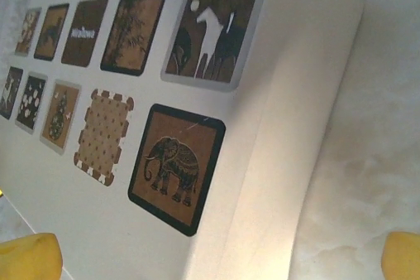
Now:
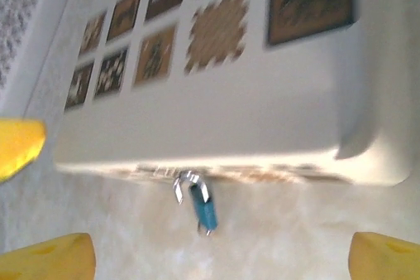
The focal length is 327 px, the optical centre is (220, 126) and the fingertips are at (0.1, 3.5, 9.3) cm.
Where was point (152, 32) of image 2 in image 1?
[63, 82]
